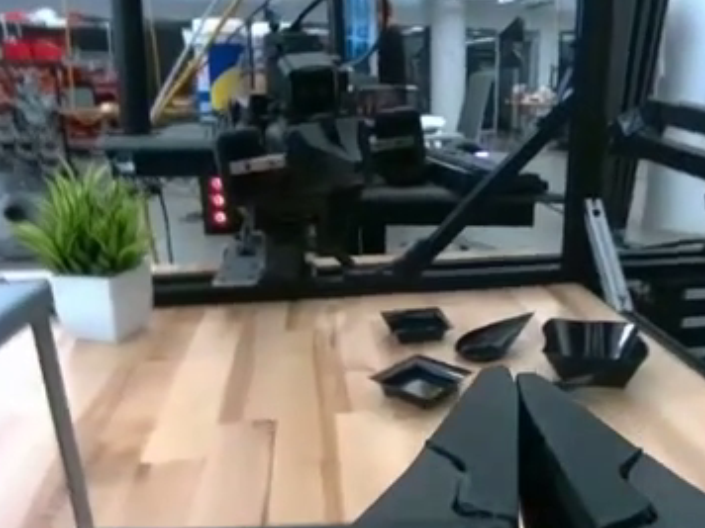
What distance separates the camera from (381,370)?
568 millimetres

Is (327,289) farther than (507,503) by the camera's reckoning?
Yes

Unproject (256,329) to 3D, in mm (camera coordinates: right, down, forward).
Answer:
(-96, 68, 689)

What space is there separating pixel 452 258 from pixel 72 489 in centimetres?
55.9

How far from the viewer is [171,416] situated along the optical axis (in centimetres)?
52.2

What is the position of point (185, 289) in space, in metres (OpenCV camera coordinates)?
(-0.185, 0.030, 0.772)

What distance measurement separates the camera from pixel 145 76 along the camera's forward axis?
1.23m

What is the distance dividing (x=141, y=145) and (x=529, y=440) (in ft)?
3.65

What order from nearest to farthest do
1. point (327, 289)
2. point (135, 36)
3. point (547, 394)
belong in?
1. point (547, 394)
2. point (327, 289)
3. point (135, 36)

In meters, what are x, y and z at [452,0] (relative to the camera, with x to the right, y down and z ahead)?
(0.583, -1.514, 3.686)

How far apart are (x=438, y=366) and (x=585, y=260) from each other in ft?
1.09

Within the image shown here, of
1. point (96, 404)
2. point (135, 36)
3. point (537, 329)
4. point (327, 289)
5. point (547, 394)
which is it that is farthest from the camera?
point (135, 36)

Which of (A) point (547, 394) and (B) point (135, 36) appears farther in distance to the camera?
(B) point (135, 36)

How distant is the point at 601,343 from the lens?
538 mm

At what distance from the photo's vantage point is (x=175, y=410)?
0.53 meters

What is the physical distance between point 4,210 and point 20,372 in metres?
3.59

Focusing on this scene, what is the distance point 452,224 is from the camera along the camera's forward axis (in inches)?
30.90

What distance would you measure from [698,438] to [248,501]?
311 mm

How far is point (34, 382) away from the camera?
0.59m

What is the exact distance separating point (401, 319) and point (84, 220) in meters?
0.32

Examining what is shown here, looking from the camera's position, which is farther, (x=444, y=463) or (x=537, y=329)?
(x=537, y=329)

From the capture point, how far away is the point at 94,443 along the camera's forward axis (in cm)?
49.0

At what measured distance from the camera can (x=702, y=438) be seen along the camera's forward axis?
1.382ft
